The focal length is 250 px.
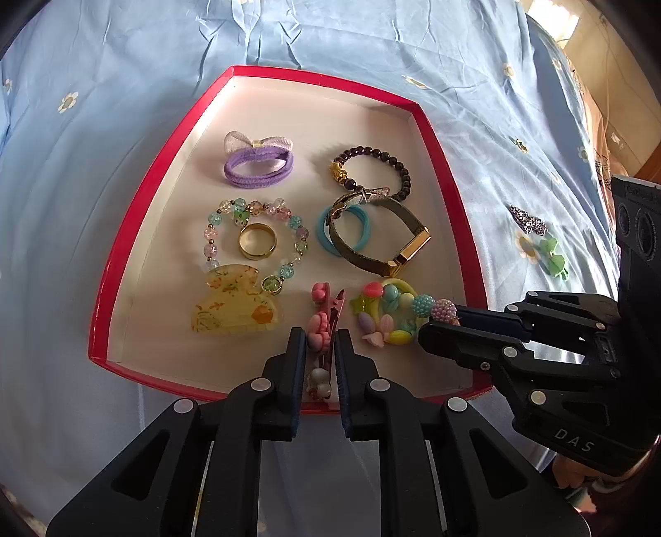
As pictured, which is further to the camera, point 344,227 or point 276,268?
point 344,227

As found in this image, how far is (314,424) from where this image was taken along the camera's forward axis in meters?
0.11

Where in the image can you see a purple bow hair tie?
(258, 165)

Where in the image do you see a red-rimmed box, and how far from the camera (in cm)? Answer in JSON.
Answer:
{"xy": [136, 231], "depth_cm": 11.7}

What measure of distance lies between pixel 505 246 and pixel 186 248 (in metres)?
0.26

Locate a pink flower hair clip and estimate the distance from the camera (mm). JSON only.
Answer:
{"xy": [324, 314], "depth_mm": 121}

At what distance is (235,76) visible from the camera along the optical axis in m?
0.20

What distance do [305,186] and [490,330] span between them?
0.15 metres

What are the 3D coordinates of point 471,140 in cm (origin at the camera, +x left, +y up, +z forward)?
(-19.5, 16.7, 24.9)

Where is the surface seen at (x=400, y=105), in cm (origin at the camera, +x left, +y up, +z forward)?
(-9.2, 18.7, 23.2)

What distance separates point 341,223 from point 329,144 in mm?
86

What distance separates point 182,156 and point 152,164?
37 mm

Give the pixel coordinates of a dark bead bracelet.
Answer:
(372, 169)

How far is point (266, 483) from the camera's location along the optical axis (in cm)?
9.2

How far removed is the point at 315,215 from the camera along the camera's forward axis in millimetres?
161

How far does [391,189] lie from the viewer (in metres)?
0.19

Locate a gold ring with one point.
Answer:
(257,247)

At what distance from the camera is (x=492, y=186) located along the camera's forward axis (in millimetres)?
230

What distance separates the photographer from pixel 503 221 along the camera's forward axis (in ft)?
0.68

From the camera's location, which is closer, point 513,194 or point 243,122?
point 243,122

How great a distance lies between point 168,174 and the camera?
0.468 feet

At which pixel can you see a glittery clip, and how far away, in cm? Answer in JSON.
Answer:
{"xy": [527, 219], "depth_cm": 22.3}
